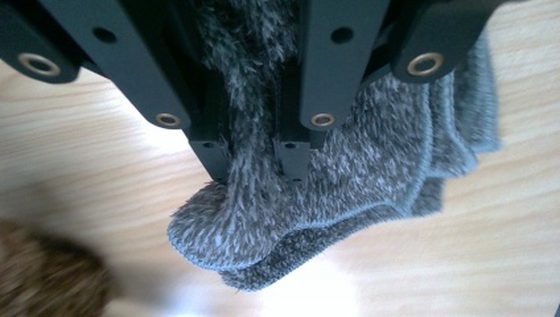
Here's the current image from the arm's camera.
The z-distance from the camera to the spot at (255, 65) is 8 cm.
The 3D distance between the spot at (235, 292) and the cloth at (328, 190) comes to 16 cm.
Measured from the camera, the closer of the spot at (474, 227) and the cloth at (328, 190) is the cloth at (328, 190).
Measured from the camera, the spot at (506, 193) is 16 cm away.
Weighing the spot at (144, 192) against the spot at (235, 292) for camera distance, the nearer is the spot at (144, 192).
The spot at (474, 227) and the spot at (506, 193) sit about 3 cm from each other.
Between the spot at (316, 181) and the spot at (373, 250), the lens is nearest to the spot at (316, 181).
